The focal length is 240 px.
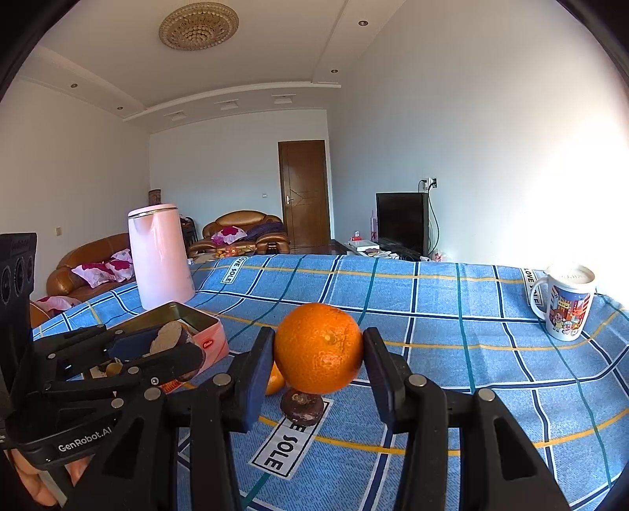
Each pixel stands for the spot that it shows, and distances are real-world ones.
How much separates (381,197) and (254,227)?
230.4 cm

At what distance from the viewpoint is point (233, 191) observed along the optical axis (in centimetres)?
406.9

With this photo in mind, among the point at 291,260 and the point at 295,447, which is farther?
the point at 291,260

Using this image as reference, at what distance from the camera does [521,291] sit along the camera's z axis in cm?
30.9

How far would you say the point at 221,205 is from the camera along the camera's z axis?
13.381ft

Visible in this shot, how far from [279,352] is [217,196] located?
178.67 inches

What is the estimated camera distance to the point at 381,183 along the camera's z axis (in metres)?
2.40

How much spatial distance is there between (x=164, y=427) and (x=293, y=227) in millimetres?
4603

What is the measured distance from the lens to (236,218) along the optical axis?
381.5 cm

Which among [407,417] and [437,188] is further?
[437,188]

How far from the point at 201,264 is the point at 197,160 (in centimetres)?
421.9

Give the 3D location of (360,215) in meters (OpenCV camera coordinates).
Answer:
(0.576, -0.747, 3.175)

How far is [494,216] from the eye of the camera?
1045 millimetres

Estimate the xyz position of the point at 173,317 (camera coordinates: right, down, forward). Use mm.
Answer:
(-249, 80, 359)

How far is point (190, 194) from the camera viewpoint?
3.90 m

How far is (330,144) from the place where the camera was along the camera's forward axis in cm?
408.3

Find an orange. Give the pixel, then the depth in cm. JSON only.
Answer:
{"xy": [317, 348], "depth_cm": 10.2}

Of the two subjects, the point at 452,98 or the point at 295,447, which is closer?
the point at 295,447

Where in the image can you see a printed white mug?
(568, 305)
